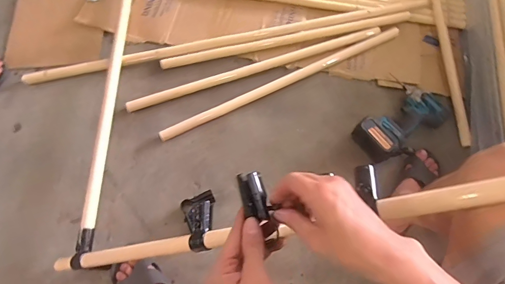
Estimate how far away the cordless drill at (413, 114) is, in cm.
99.2
